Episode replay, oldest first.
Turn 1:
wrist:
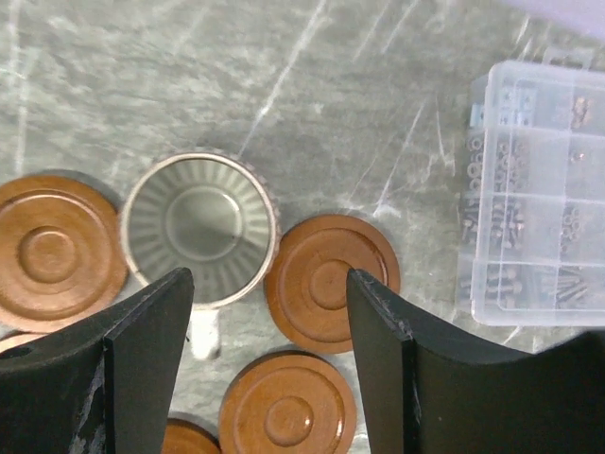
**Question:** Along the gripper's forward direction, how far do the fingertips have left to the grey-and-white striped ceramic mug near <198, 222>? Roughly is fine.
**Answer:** 0.11 m from the fingertips.

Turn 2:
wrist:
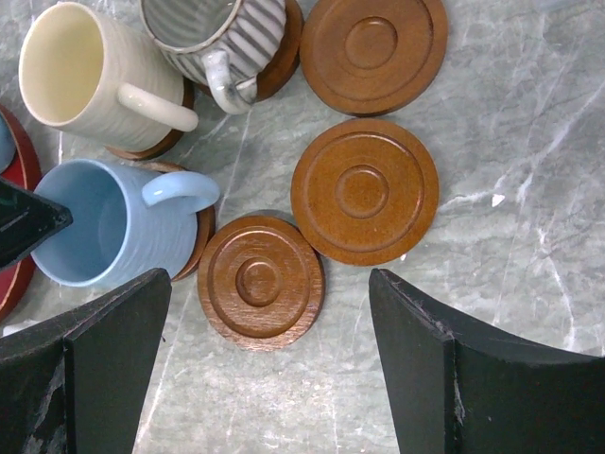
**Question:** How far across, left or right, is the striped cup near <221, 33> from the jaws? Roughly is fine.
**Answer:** Looks like 0.04 m to the left.

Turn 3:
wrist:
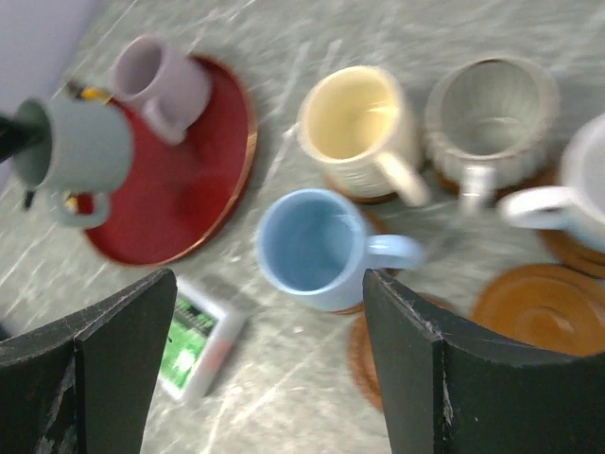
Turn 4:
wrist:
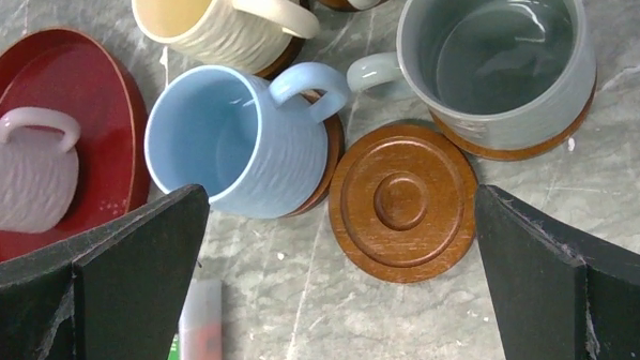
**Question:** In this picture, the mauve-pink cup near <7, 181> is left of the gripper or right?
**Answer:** Left, that's it.

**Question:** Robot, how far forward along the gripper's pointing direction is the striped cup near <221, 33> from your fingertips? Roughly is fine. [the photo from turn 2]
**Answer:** 0.18 m more.

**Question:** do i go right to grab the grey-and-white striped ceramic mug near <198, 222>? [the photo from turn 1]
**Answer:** Nope

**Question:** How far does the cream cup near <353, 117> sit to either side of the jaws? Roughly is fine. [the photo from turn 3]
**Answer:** My estimate is 0.07 m to the right.

